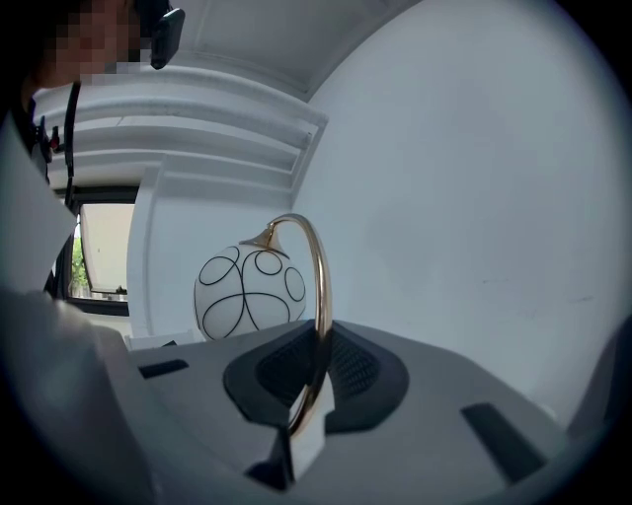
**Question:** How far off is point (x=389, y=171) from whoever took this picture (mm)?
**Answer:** 468 mm.

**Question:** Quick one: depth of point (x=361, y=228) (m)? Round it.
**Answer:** 0.57 m.

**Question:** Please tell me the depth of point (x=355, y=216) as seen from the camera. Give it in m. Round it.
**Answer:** 0.60 m.

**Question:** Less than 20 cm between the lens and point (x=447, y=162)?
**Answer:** No.

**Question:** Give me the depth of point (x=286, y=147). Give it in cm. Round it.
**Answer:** 97 cm.

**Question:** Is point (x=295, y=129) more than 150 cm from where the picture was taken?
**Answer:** No.

